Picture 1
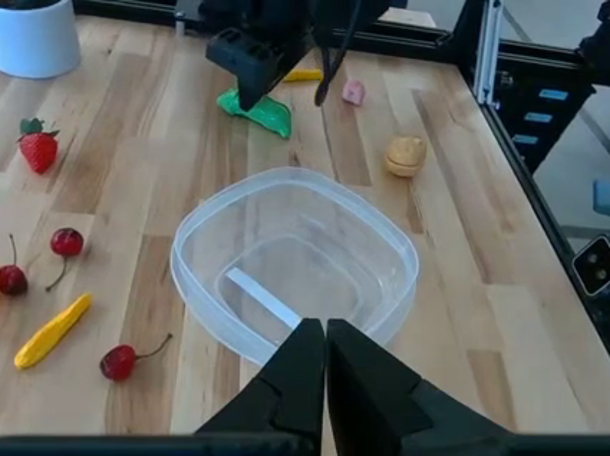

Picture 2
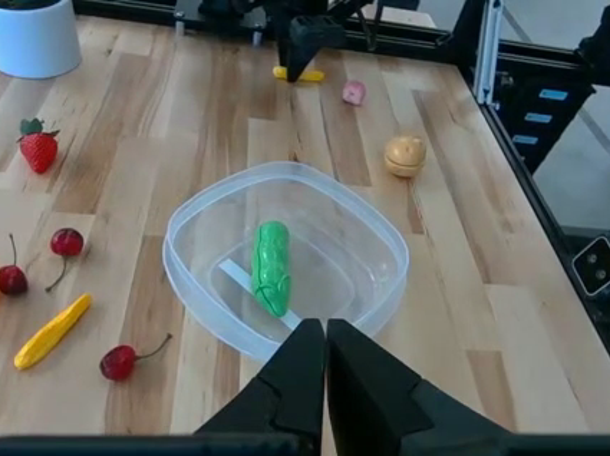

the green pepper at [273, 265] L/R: left
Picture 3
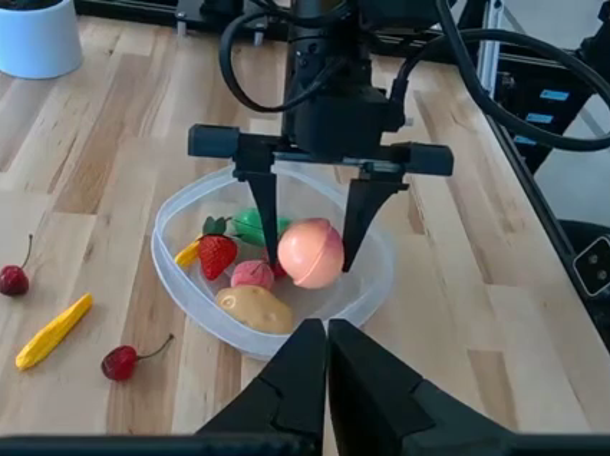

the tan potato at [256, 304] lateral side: left
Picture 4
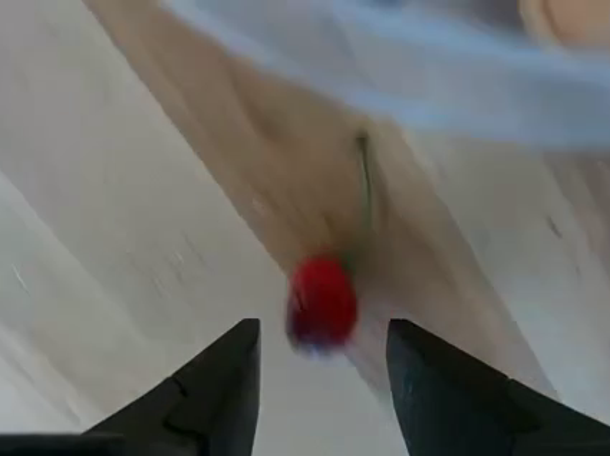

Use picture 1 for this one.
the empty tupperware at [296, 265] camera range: 41 cm
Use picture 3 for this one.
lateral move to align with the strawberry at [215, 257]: left by 7 cm
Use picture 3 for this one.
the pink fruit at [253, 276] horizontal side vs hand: left
